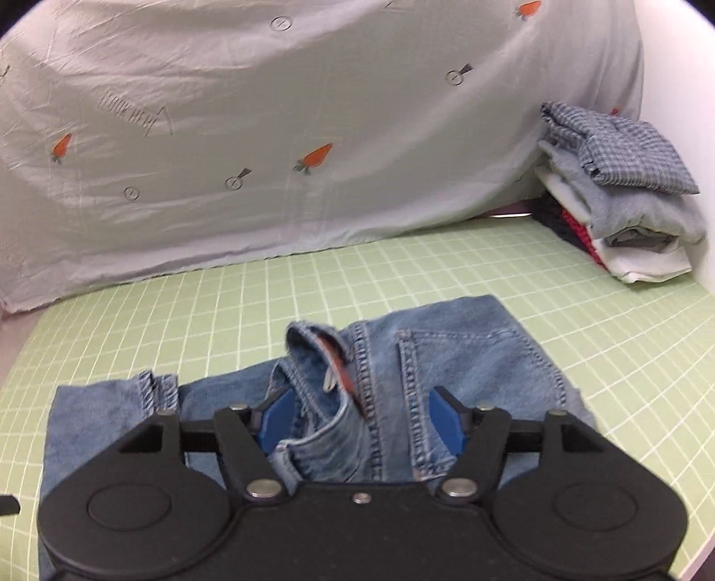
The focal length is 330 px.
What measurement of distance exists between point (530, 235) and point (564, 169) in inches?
6.82

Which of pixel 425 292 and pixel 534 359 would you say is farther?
pixel 425 292

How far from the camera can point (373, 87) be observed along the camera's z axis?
0.431 m

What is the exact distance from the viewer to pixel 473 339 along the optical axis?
0.294m

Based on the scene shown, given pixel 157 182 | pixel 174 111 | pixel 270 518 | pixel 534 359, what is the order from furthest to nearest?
pixel 157 182, pixel 174 111, pixel 534 359, pixel 270 518

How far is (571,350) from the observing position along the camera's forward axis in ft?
1.141

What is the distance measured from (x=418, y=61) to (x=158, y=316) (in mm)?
559

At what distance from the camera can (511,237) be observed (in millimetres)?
595

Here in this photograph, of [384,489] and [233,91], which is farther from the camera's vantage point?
[233,91]

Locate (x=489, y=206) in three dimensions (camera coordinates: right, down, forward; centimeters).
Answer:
(26.1, -21.6, 63.5)

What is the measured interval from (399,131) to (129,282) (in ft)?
1.830

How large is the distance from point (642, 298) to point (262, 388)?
0.595m

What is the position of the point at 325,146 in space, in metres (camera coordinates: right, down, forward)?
(-0.064, -0.266, 0.492)

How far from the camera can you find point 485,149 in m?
0.531

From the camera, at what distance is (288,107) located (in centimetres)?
42.3

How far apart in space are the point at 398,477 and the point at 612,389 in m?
0.268

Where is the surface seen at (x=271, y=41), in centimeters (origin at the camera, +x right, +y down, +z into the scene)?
(-12.9, -37.4, 33.7)

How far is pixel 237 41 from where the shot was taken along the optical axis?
327 millimetres

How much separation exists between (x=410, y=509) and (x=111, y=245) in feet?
2.206

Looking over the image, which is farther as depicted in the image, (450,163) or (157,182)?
(450,163)

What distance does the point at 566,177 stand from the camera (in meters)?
0.460

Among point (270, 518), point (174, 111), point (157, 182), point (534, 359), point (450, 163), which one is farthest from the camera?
point (450, 163)

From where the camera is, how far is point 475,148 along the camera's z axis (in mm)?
526
